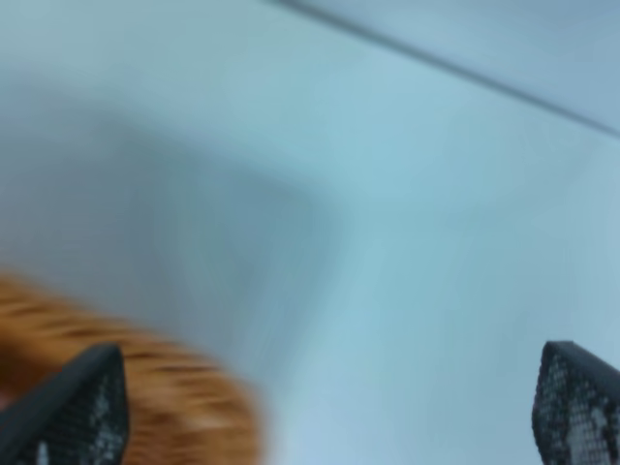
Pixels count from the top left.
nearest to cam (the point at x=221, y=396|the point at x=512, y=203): the point at x=221, y=396
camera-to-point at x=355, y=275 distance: 322 mm
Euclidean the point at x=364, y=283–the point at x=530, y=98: 138 mm
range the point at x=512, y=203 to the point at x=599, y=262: 54 mm
